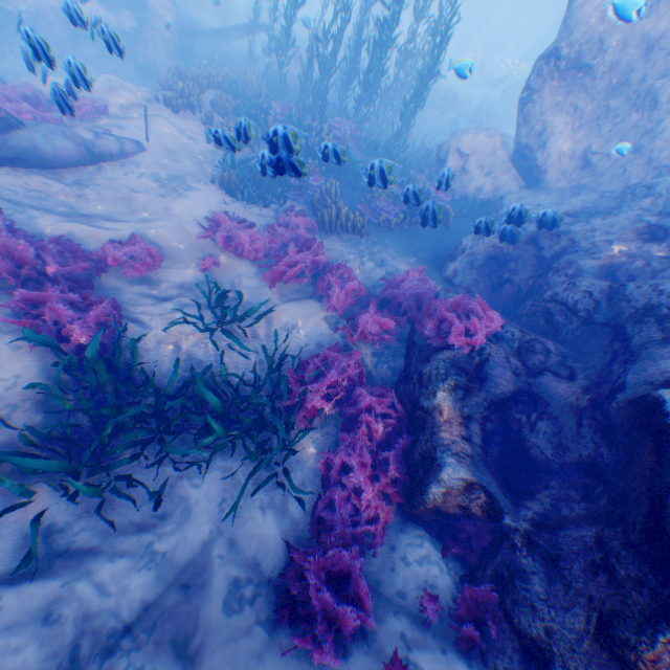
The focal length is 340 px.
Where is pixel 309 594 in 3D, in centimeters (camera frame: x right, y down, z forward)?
(-30, 302, 390)

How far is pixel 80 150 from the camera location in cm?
871

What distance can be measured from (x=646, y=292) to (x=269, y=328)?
6751mm

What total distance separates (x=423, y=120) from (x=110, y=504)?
26.8 meters

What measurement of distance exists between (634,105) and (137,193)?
15175mm

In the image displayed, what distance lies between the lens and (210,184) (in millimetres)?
10500

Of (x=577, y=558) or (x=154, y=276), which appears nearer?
(x=577, y=558)

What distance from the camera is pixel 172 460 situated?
477 cm

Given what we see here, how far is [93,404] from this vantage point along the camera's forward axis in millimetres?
4996

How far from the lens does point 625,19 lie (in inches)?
246

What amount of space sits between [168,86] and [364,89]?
301 inches

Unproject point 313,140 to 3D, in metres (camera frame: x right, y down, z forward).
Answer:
(-0.73, -6.64, 11.46)

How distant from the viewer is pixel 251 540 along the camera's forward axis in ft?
14.9

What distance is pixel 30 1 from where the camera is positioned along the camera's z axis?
15.6 metres

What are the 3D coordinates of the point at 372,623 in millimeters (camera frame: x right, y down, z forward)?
(395, 3067, 3562)

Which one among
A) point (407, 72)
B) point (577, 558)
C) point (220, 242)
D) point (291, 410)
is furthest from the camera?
point (407, 72)

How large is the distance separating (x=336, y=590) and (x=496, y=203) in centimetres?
1231

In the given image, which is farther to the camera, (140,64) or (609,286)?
(140,64)

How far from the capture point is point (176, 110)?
11883mm

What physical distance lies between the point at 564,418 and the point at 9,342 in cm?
849

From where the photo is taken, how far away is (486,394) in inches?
219

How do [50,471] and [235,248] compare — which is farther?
[235,248]

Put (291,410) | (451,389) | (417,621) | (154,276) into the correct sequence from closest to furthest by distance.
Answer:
(417,621), (451,389), (291,410), (154,276)
